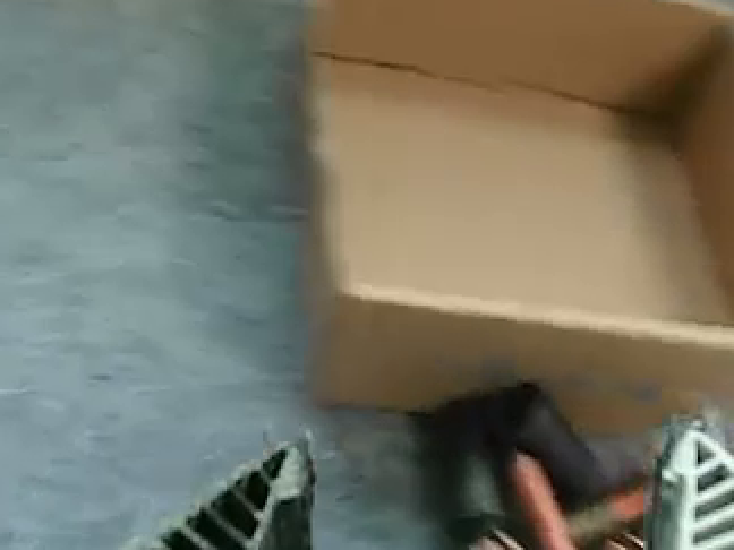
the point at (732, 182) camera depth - 350 millimeters
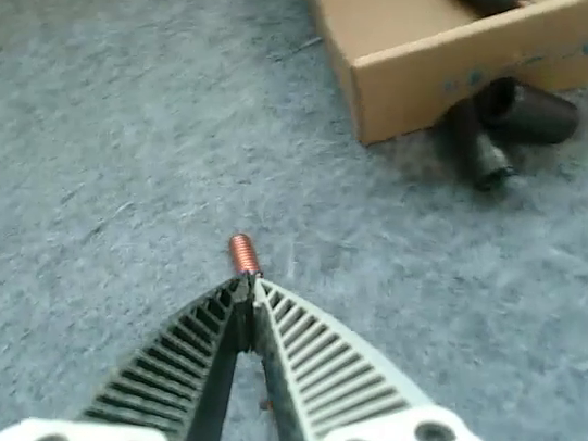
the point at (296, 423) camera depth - 86 millimeters
